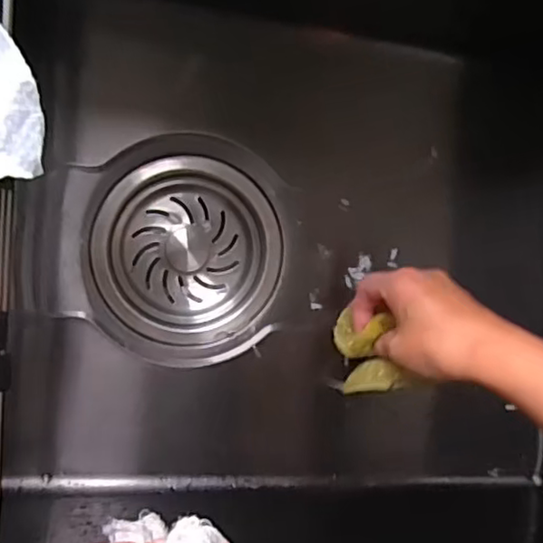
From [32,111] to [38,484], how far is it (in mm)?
299

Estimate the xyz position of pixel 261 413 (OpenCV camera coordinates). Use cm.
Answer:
(-1.2, 17.7, 78.4)

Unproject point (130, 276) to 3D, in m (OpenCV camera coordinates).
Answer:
(-0.107, 0.004, 0.483)

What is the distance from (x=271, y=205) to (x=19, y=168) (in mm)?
262

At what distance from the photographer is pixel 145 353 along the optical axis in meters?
0.466

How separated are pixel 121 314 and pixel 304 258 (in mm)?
143

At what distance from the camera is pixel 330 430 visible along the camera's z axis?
783 millimetres

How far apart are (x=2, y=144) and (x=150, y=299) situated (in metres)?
0.261

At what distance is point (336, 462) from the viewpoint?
0.779 m

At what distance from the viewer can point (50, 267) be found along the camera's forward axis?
0.547 m

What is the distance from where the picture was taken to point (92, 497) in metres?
0.448

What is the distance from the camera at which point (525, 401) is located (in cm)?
32.6

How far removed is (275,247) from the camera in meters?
0.485

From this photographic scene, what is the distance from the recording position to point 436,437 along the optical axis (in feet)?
2.594

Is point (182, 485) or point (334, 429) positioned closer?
point (182, 485)

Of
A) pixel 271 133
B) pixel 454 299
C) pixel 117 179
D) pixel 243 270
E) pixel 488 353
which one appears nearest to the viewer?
pixel 488 353

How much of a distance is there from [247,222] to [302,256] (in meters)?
0.050

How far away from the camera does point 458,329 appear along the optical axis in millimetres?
365

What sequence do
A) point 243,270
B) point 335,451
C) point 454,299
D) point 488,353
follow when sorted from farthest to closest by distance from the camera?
1. point 335,451
2. point 243,270
3. point 454,299
4. point 488,353

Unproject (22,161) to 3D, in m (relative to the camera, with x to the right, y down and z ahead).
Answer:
(-0.094, -0.042, 0.240)

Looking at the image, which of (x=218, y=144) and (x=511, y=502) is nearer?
(x=218, y=144)

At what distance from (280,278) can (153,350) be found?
0.110m

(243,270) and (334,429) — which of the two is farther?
(334,429)
